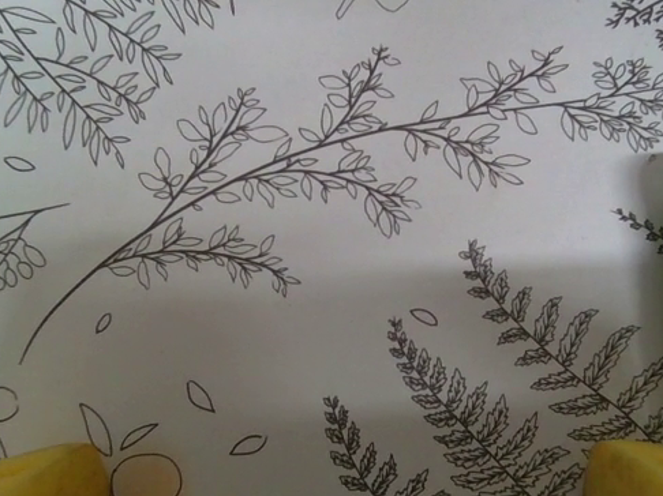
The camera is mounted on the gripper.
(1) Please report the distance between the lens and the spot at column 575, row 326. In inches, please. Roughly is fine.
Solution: 4
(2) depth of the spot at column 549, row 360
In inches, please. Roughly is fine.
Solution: 4
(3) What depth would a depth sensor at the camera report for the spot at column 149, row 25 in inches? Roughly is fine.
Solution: 4
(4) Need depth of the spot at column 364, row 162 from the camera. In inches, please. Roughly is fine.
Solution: 4
